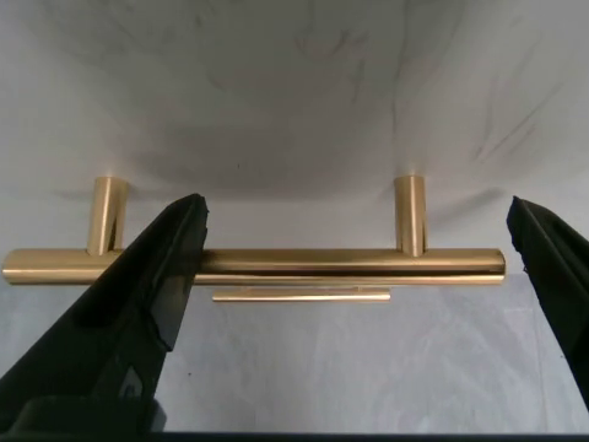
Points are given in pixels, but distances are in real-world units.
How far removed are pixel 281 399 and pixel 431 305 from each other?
233mm

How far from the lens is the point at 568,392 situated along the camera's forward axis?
0.494 m

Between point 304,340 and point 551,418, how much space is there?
34.0cm

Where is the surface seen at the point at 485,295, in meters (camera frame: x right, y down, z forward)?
(0.260, 0.101, 0.524)

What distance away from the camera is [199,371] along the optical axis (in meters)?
0.535

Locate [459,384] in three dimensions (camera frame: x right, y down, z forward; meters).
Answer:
(0.217, 0.216, 0.508)

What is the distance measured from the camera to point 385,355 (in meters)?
0.520

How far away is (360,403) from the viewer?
1.686 ft

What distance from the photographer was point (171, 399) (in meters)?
0.530

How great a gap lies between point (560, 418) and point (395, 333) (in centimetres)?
24.2

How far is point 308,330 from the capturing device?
534 mm

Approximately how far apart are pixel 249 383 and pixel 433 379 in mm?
241

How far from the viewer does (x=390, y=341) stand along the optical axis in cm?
52.3

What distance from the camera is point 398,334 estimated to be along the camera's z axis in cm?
52.4

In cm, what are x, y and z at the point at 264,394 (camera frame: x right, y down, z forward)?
(-3.8, 22.5, 52.4)

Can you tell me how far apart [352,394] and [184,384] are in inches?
8.60

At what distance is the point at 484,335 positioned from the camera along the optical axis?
1.689ft

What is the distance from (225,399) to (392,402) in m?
0.216
